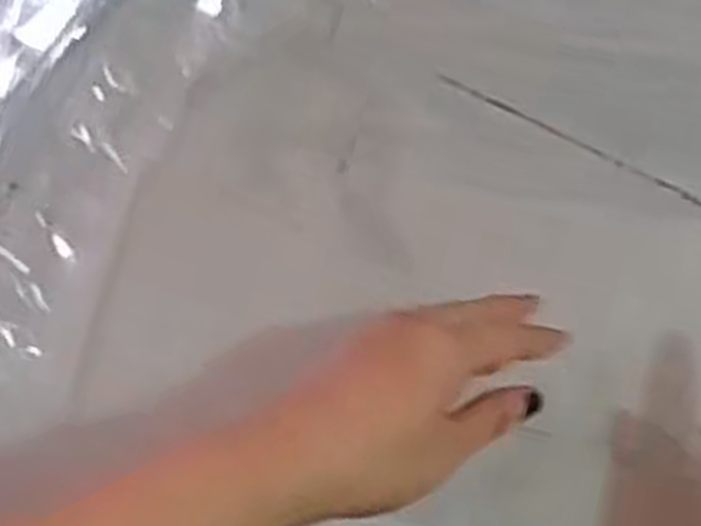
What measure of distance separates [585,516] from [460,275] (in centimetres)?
12.6

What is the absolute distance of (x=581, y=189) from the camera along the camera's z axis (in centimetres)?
54.5

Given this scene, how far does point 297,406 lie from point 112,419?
16.0 centimetres

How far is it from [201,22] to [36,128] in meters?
0.097

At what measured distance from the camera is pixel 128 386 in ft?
1.763

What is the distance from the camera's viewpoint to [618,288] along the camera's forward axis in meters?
0.524

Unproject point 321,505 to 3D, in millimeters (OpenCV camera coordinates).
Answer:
(-9, 84, 394)

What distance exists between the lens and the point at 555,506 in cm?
49.9

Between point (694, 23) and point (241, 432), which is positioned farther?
point (694, 23)

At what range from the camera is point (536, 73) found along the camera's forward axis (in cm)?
56.7

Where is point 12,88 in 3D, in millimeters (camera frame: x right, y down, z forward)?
(-165, -86, 583)

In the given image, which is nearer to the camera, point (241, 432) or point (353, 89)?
point (241, 432)

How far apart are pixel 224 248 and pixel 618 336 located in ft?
0.631

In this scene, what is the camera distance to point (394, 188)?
1.830 feet

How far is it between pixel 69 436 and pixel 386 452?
195 mm

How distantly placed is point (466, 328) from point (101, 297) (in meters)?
0.206

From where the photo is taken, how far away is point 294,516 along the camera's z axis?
39.0 centimetres

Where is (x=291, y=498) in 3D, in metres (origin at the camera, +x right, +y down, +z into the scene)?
(-0.019, 0.080, 0.389)

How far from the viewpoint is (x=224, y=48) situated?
58.7cm

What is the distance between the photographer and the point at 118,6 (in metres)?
0.596

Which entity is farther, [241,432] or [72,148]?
[72,148]
